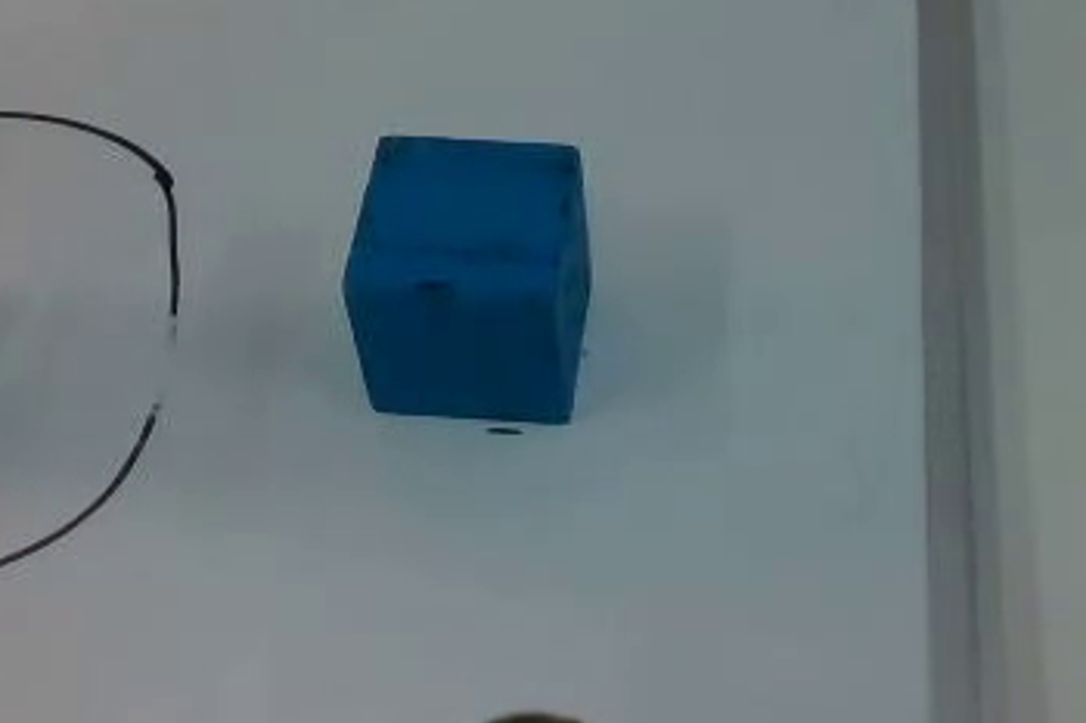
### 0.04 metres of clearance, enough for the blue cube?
no

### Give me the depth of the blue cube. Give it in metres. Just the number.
0.428

